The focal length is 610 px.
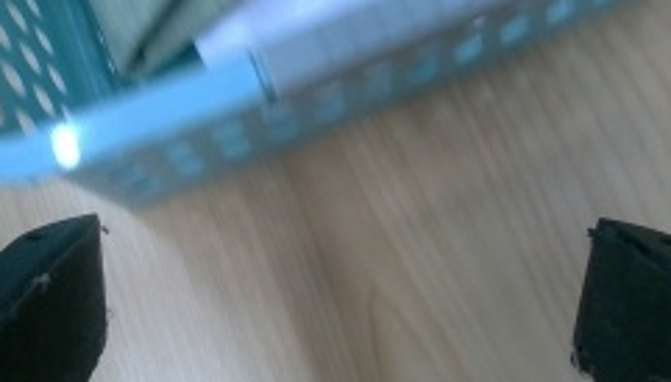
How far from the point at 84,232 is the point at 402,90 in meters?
0.13

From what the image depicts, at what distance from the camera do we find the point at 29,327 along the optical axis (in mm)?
70

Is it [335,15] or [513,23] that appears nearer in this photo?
[335,15]

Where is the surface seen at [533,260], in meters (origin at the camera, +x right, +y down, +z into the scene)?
(0.060, 0.022, 0.192)

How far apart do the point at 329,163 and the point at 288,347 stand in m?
0.06

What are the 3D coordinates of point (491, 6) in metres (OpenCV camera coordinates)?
(0.031, -0.037, 0.127)

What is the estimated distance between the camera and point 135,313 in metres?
0.19

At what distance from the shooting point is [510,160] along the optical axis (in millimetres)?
200

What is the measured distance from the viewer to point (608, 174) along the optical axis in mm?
198

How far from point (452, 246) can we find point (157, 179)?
93mm

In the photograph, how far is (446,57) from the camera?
182 millimetres

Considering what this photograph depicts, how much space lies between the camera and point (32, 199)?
0.656 feet

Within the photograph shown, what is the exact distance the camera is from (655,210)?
195 millimetres

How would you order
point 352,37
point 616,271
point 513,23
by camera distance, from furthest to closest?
1. point 513,23
2. point 352,37
3. point 616,271

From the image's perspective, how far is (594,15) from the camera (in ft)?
0.69

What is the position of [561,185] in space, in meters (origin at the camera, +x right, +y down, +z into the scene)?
(0.070, -0.001, 0.198)

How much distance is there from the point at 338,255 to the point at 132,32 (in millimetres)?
94

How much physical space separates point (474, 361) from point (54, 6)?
0.18 m

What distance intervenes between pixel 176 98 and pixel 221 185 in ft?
0.27

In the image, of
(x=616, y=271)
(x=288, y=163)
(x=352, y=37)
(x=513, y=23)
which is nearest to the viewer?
(x=616, y=271)

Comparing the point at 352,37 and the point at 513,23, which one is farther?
the point at 513,23

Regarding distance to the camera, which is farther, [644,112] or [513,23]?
[644,112]

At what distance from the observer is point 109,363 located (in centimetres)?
18.5
